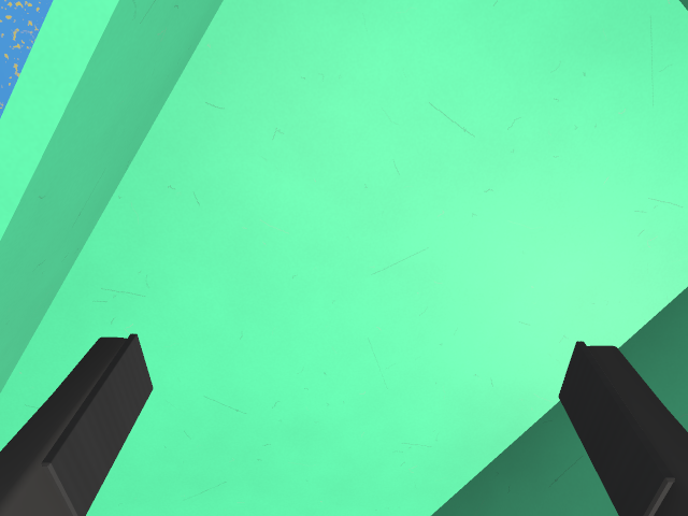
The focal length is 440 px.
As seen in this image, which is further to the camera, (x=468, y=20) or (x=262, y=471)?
(x=262, y=471)

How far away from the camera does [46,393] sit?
155mm

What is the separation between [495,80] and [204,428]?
154 mm

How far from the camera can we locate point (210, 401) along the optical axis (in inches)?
6.37

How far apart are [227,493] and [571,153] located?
180mm

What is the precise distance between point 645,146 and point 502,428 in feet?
0.378

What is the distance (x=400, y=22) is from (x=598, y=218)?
8.8 centimetres

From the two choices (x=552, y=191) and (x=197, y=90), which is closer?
(x=197, y=90)

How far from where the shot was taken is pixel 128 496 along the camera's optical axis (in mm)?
178

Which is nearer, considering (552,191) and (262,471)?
(552,191)

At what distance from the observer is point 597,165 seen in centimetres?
13.7

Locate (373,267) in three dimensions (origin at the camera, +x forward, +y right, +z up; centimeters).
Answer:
(14.5, 1.0, -0.3)

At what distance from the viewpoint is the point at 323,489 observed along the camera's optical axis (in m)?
0.186

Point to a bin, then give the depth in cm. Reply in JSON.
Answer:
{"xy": [347, 242], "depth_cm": 14.0}

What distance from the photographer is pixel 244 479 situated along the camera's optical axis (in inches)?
7.07

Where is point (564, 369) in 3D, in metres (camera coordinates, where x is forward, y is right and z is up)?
(0.169, 0.084, -0.042)

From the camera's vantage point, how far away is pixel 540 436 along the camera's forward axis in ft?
0.573

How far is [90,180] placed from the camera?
0.097 metres
